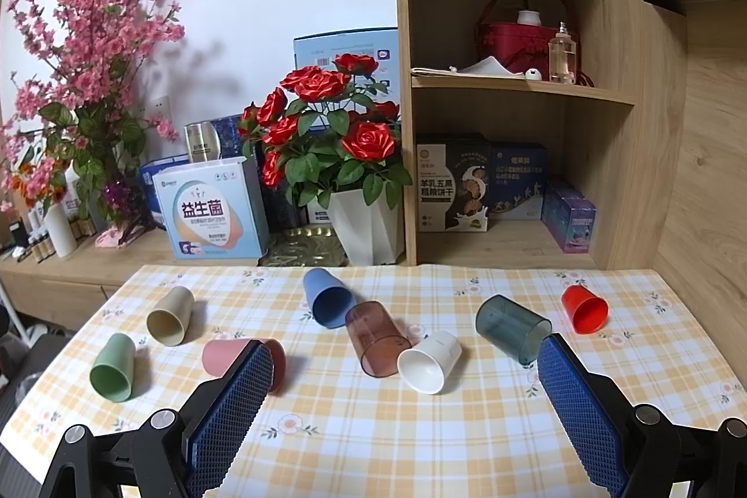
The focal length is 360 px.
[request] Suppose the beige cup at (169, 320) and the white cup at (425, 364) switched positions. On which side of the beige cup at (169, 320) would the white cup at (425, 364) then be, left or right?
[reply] left
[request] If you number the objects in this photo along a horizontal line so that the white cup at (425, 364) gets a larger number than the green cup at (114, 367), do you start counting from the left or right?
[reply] left
